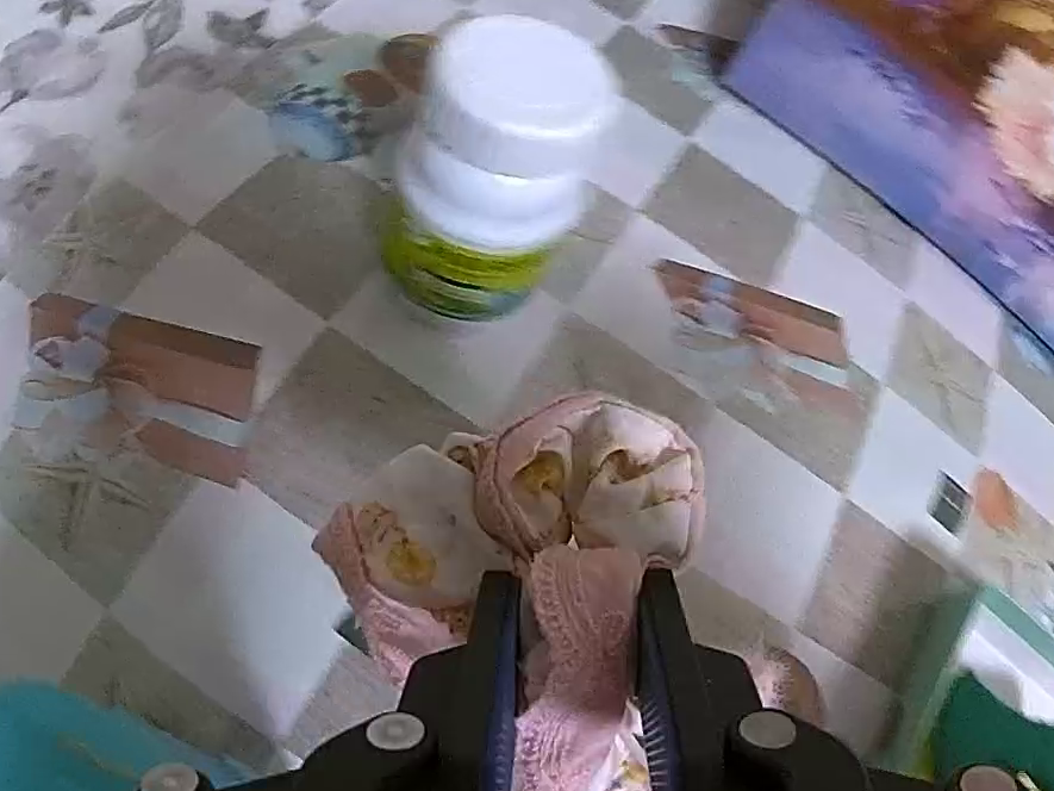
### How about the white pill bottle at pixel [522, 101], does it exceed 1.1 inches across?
yes

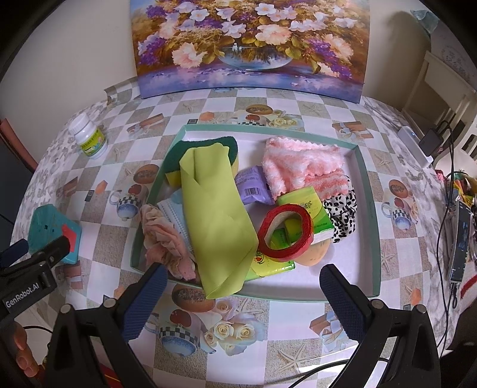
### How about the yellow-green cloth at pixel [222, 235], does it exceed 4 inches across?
no

